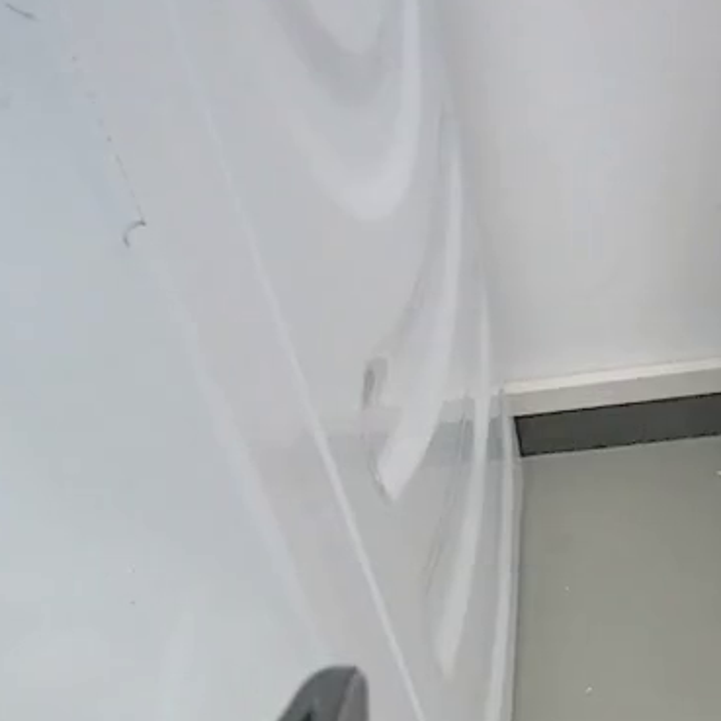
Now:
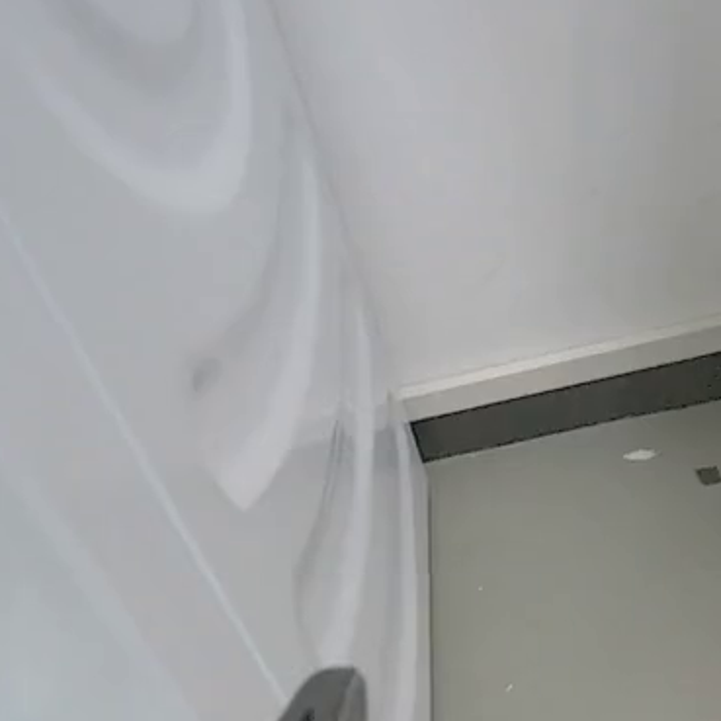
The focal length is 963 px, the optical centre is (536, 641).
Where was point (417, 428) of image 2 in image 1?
[520, 423]
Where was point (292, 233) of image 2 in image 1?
[441, 231]
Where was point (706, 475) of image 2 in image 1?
out of view
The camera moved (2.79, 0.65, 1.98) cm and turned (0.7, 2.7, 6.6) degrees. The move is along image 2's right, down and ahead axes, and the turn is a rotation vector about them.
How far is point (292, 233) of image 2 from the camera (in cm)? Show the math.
In image 1: (441, 231)
Lens distortion: small
With the camera's turn undone = (441, 231) rotated by (-0.7, -2.7, -6.6) degrees = (350, 258)
Parallax in x = 350 − 292 = 58 px
Pixels from centre = 350 − 536 = -186 px
Depth = (focal length × move right − pixels from centre × move ahead) ÷ parallax = (963 × 2.79 − (-186) × 1.98) ÷ 58 = (2686.77 − (-368.28)) ÷ 58 = 3055.05 ÷ 58 = 52.7 cm
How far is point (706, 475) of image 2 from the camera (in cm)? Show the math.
In image 1: out of view, so can't triangulate
Depth ≈ 75.4 cm
